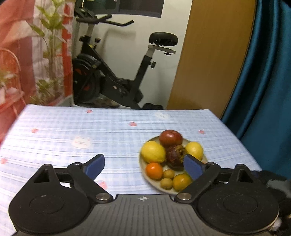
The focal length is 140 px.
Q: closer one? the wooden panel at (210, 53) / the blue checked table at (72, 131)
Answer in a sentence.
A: Weighing the wooden panel at (210, 53) against the blue checked table at (72, 131) for camera distance, the nearer is the blue checked table.
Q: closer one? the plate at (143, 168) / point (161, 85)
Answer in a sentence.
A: Weighing the plate at (143, 168) against point (161, 85) for camera distance, the nearer is the plate at (143, 168).
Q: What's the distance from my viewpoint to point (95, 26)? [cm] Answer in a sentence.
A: In this image, the depth of point (95, 26) is roughly 102 cm.
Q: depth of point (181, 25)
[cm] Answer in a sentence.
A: Point (181, 25) sits 100 cm from the camera.
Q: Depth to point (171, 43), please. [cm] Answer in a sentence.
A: The distance between the lens and point (171, 43) is 83 cm.
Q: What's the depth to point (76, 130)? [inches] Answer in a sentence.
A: The range from the camera to point (76, 130) is 15 in.
